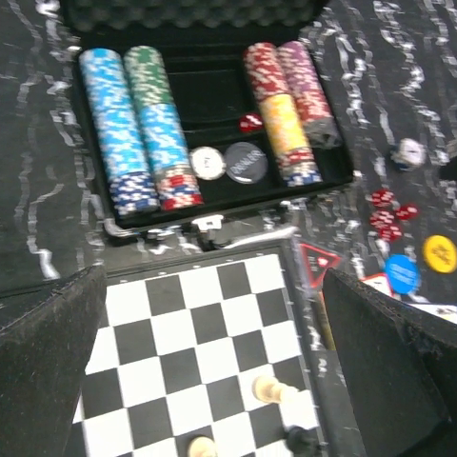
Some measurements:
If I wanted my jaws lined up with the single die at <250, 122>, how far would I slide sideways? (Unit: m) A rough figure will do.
0.04 meters right.

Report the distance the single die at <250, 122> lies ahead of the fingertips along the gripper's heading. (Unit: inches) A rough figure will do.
11 inches.

